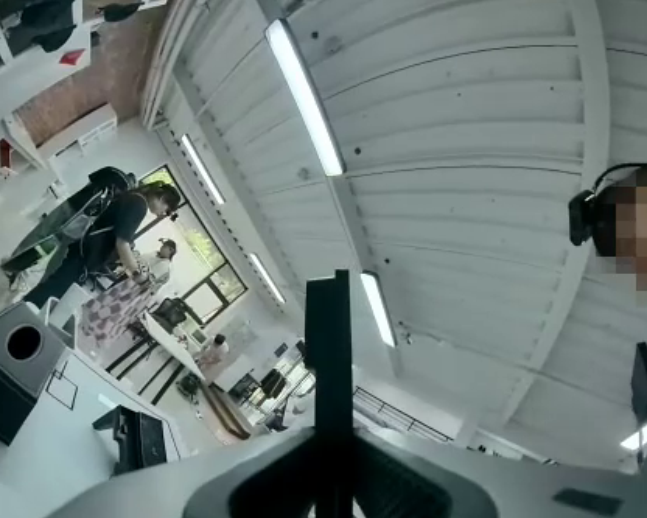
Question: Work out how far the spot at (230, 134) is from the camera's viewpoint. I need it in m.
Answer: The spot at (230, 134) sits about 3.137 m away.

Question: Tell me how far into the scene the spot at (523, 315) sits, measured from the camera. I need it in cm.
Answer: The camera is 166.9 cm from the spot at (523, 315).

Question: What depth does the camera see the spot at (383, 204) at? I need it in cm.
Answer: Approximately 219.4 cm.

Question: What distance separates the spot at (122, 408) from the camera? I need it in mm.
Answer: I'd estimate 320 mm.

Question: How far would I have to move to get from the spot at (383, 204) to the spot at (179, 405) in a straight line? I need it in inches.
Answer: 146.8 in

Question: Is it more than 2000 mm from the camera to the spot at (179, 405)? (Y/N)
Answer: Y

